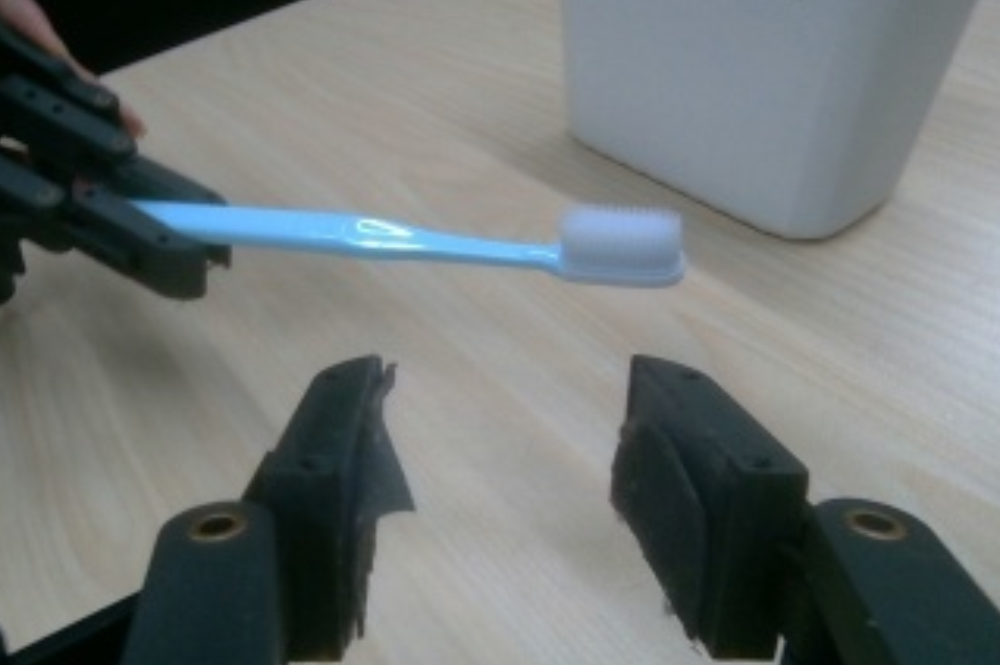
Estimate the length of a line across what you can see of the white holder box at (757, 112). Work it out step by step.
Physical size ≈ 14.0 cm
Opposite edges: (568, 112), (926, 112)
Size in pixels = 926 - 568 = 358 px
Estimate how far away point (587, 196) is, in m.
0.301
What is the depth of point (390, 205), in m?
0.316
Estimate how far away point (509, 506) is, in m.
0.200
